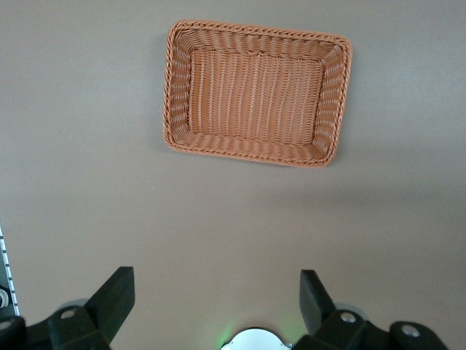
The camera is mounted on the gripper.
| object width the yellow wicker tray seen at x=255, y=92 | 13.4 inches |
